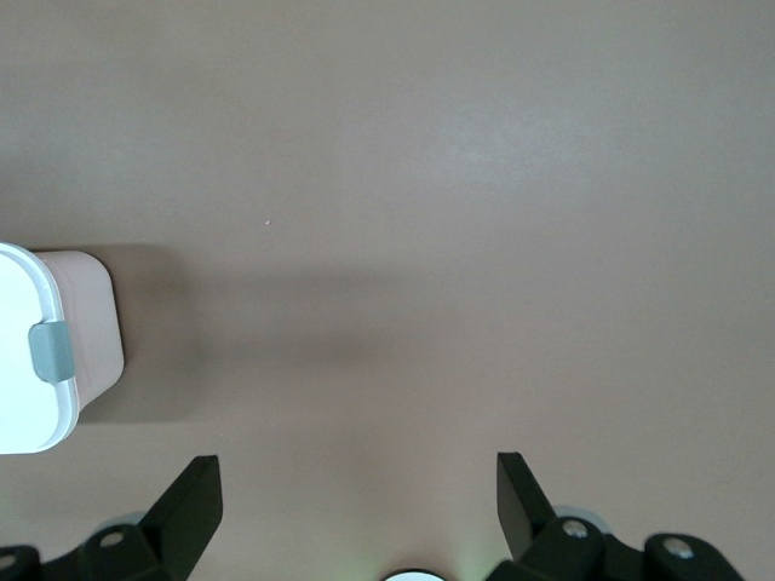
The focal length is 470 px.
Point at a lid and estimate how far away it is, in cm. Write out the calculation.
Location: (39, 396)
Edges: (39, 260), (39, 450)
Apparent span = 450 - 260 = 190 px
True span ~ 21.6 cm
Distance from the camera = focal length * true span / apparent span = 470 * 21.6 / 190 = 53.4 cm
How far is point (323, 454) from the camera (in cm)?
67.5
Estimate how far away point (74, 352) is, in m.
0.531
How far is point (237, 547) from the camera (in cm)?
71.5
